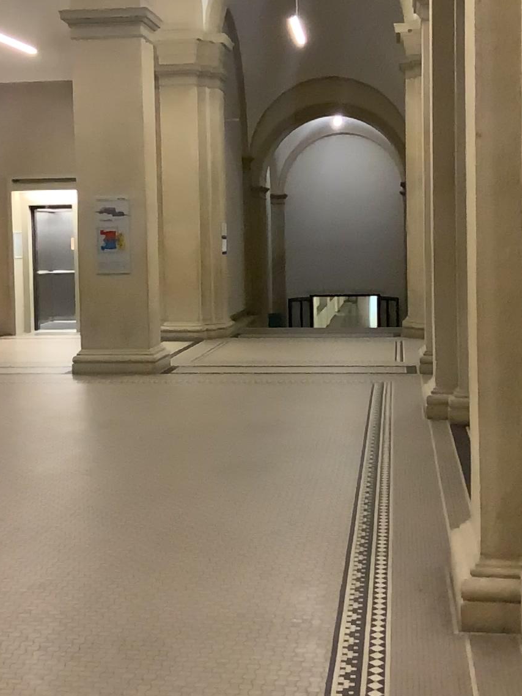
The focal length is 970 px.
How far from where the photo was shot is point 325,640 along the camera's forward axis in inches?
150

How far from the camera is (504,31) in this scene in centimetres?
368

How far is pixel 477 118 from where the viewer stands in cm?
386

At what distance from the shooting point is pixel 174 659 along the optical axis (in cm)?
369

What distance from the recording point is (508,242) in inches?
148

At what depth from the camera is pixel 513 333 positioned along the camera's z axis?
3.79 metres

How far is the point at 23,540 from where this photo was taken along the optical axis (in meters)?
5.01

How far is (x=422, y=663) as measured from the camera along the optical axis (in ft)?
11.9

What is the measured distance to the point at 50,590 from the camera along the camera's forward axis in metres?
4.37
